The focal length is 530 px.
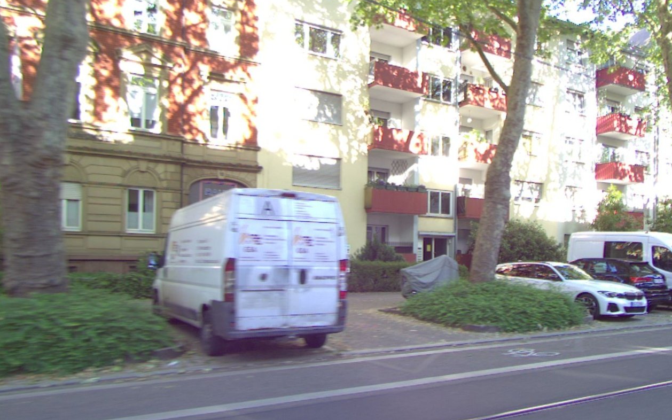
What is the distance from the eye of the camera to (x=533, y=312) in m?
11.4

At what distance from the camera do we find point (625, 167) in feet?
107

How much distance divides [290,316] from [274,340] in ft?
4.78

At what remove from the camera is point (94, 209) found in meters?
18.5

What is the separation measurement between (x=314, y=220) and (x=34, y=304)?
4.19 meters

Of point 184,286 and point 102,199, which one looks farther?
point 102,199

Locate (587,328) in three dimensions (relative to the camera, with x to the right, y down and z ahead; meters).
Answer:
(5.66, 2.56, 11.60)

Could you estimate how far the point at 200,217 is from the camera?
8585 millimetres

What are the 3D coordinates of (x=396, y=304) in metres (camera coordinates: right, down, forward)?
(1.68, 2.51, 14.37)

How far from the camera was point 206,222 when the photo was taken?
828 cm

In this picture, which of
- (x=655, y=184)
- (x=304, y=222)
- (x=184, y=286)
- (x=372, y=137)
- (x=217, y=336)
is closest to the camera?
(x=217, y=336)

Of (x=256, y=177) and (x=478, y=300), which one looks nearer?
(x=478, y=300)

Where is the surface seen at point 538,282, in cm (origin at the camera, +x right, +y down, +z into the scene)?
(566, 195, 1453)

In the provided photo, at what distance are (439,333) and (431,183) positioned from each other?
55.1 ft

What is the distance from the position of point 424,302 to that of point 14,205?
8.74 m

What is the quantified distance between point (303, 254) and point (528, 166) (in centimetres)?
2496

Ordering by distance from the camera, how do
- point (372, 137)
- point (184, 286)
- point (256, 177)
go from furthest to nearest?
point (372, 137), point (256, 177), point (184, 286)

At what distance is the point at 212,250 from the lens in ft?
25.2

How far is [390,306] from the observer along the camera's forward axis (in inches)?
537

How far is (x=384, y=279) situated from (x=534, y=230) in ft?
27.7

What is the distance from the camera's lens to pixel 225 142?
21.2 meters

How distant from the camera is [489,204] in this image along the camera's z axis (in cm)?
1331

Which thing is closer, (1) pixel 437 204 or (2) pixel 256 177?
(2) pixel 256 177
